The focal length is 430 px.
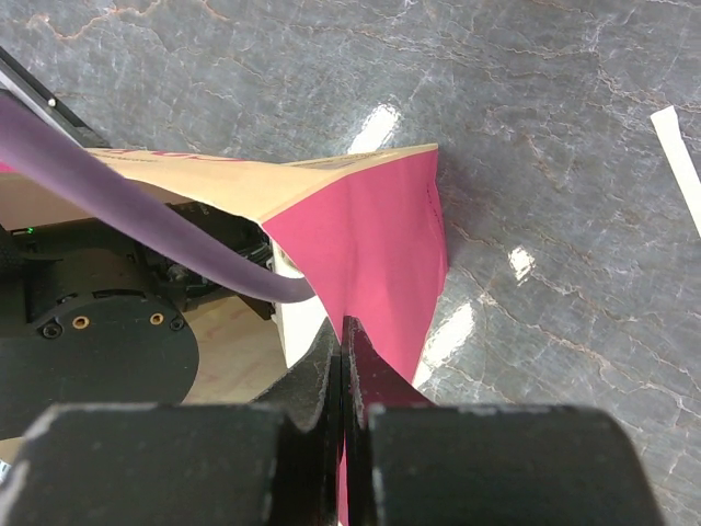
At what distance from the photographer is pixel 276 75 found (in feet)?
1.28

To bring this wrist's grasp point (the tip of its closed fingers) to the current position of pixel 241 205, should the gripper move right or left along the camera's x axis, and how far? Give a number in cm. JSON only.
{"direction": "left", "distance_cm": 2.8}

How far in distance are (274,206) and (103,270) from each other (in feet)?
0.28

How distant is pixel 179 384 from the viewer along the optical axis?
16.2cm

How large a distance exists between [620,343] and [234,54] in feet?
1.38

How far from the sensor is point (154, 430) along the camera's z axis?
3.3 cm

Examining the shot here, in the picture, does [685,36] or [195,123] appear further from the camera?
[195,123]

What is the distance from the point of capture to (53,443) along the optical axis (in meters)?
0.03

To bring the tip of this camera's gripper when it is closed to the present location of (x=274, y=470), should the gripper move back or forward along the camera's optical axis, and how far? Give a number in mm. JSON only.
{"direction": "back", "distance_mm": 114}

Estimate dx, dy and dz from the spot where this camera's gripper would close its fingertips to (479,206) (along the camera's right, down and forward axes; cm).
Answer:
(11.0, -6.8, 20.4)

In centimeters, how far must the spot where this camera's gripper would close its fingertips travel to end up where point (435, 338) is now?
25.2

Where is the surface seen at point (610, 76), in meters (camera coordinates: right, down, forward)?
(0.191, -0.137, 0.309)

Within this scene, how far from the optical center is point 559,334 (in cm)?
34.9

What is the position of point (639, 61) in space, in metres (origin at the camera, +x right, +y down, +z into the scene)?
(0.207, -0.144, 0.302)

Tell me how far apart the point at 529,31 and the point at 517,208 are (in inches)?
5.25

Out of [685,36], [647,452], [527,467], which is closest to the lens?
[527,467]

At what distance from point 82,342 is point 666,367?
38.7cm

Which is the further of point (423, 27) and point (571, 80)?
point (423, 27)

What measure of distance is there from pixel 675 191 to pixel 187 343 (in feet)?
1.12

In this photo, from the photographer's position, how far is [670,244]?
0.31 meters

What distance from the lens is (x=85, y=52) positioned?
457 mm

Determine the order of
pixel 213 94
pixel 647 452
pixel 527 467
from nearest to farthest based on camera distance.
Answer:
pixel 527 467 < pixel 647 452 < pixel 213 94

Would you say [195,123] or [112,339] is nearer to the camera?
[112,339]

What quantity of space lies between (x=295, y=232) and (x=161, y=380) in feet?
0.28

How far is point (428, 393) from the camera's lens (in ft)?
1.29

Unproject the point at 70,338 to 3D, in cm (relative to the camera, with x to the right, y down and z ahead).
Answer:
(-8.9, 2.4, 13.6)

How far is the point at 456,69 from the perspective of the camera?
0.34 m
